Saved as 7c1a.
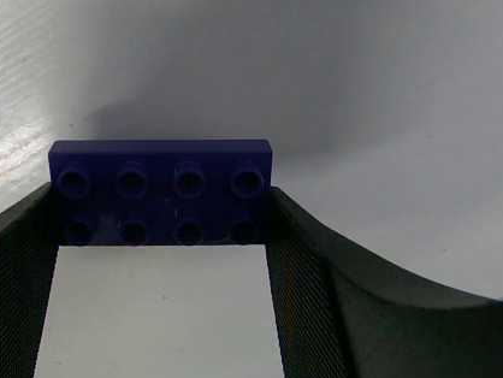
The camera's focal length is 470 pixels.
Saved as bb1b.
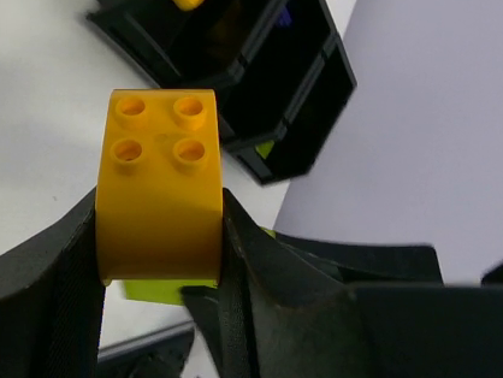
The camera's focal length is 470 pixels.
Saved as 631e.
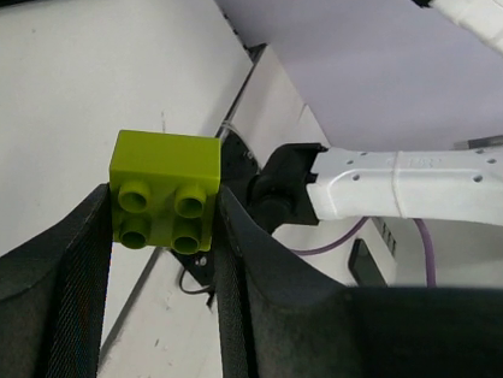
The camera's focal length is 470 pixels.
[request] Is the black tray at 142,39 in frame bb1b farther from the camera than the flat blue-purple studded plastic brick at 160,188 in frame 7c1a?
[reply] yes
